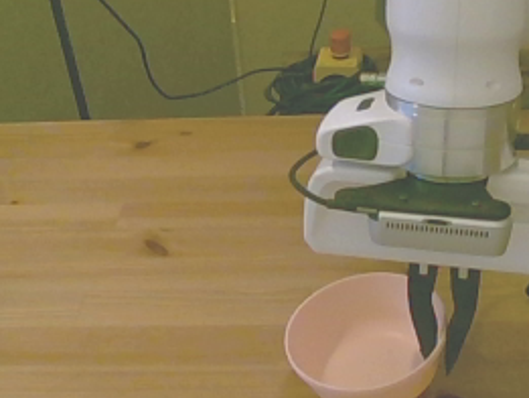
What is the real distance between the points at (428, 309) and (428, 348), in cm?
3.3
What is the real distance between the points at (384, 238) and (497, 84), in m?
0.14
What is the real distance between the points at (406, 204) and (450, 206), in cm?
3.0
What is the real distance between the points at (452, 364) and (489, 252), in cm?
10.2
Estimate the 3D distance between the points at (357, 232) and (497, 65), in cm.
15.4
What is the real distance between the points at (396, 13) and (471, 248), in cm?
16.8
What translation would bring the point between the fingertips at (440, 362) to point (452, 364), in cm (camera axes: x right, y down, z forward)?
0.7, -0.2, -1.5
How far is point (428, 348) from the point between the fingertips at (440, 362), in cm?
2.4
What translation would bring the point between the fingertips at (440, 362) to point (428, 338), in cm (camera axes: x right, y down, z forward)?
-1.2, -2.2, -1.9
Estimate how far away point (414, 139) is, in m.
0.50
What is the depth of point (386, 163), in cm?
51.4
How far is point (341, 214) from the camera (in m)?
0.56
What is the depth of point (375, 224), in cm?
55.1
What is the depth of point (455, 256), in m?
0.55
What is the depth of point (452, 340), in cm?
58.1
